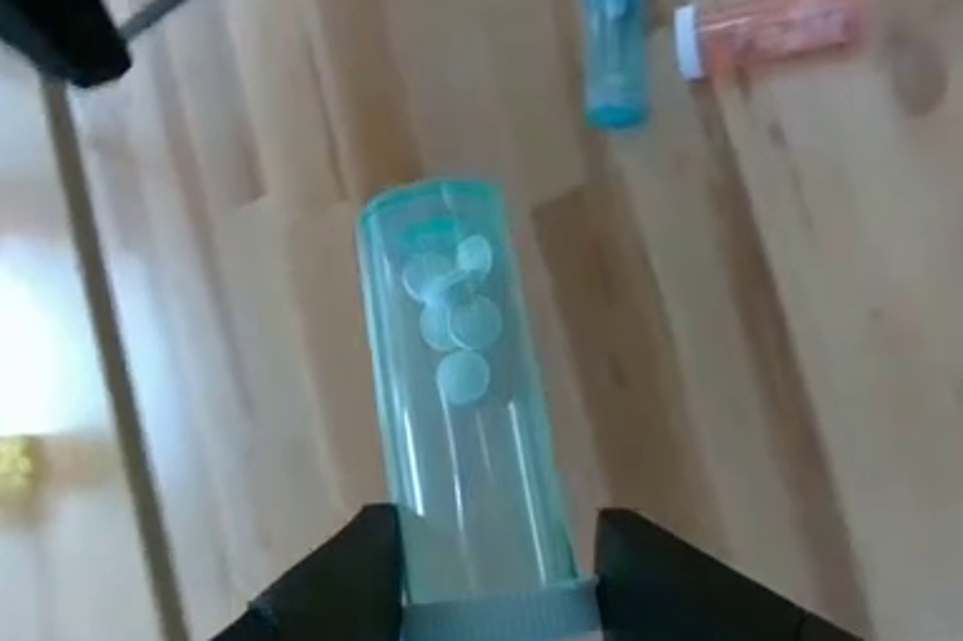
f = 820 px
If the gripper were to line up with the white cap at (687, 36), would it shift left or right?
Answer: Right
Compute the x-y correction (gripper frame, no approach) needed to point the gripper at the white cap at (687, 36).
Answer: 8.2 cm to the right, 8.2 cm up
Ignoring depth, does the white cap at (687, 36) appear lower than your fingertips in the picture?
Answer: No
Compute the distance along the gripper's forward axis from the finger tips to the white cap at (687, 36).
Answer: About 23.3 cm
